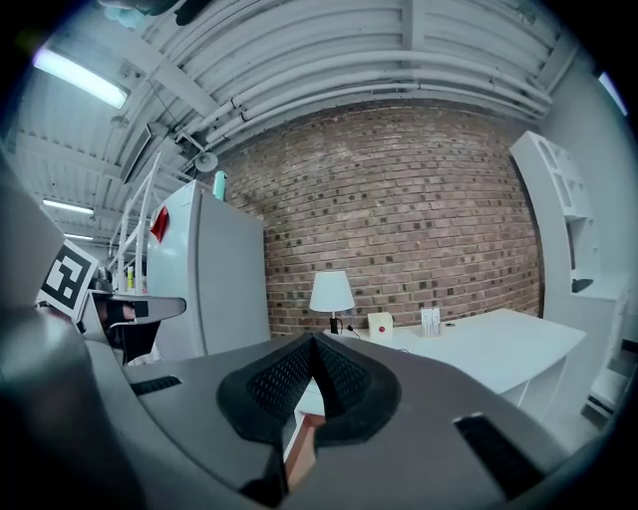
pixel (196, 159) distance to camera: 62 centimeters
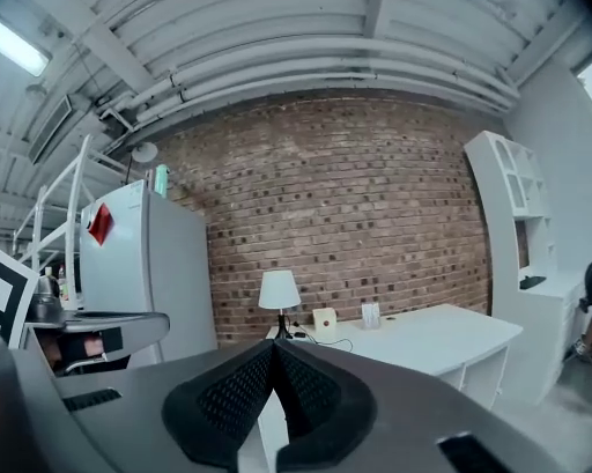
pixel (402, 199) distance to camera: 102 centimeters
